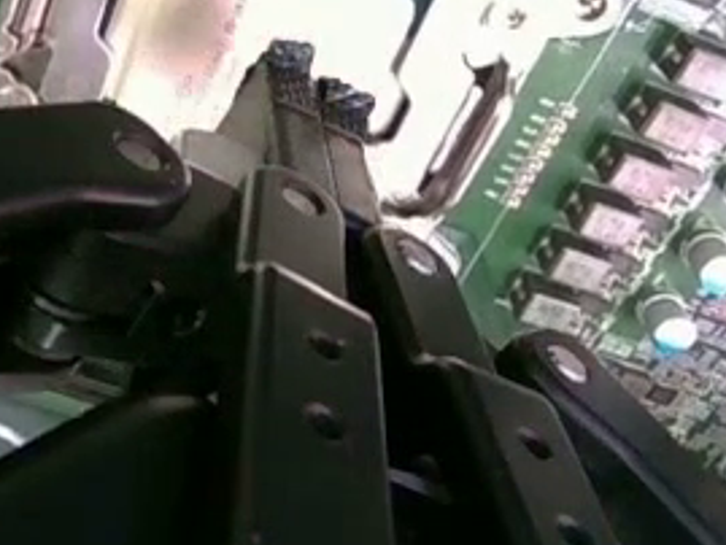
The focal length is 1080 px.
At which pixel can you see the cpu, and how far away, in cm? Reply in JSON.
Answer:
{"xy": [201, 14], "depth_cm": 16.4}

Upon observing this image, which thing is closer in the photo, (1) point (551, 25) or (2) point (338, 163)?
(2) point (338, 163)

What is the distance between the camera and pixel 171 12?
163 millimetres

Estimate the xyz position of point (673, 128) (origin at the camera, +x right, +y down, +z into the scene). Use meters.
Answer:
(0.050, -0.024, 0.184)

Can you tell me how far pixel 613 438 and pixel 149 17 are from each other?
9.5cm

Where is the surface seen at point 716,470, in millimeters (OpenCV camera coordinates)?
(73, 41, 240)

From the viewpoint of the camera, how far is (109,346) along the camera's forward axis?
0.108 meters

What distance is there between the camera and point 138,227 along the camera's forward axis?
10.6 cm

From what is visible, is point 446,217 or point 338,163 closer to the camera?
point 338,163

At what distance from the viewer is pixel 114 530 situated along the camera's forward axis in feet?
0.239

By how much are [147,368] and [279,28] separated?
7.5 centimetres

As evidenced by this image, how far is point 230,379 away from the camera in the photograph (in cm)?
8.7

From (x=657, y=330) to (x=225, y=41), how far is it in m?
0.096

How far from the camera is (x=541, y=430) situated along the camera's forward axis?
100mm

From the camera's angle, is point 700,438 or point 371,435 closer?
point 371,435

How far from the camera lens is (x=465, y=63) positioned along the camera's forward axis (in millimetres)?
174

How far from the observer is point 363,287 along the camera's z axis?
12.2cm
